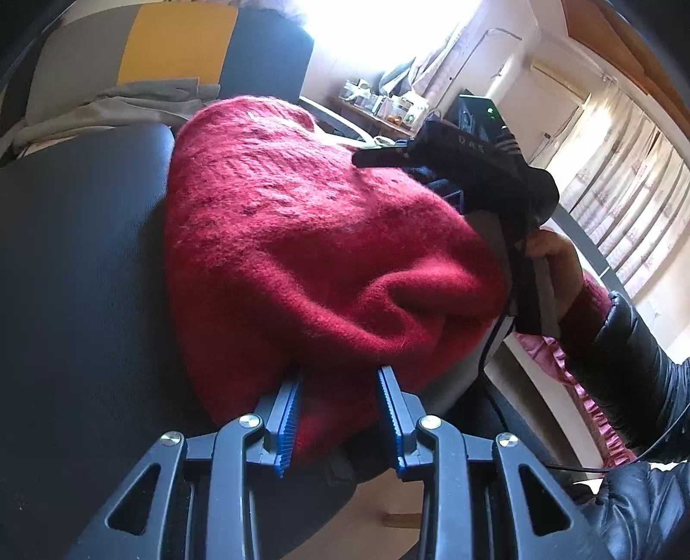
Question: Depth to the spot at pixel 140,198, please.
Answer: 19.1 centimetres.

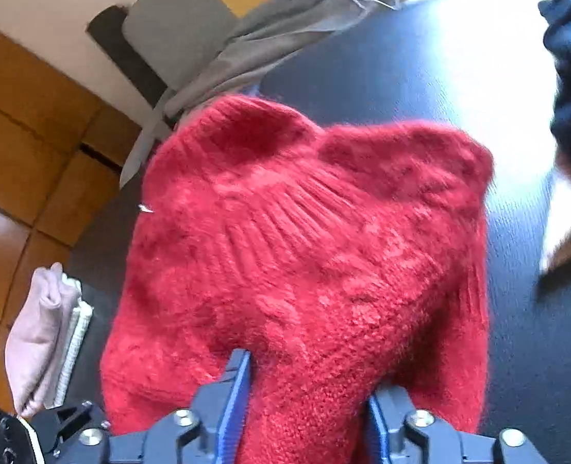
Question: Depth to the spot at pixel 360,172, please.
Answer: 13.0 centimetres.

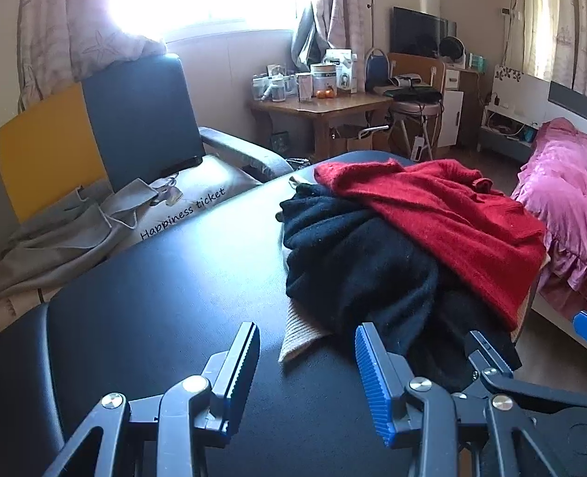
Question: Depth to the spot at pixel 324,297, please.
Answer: 29.8 centimetres.

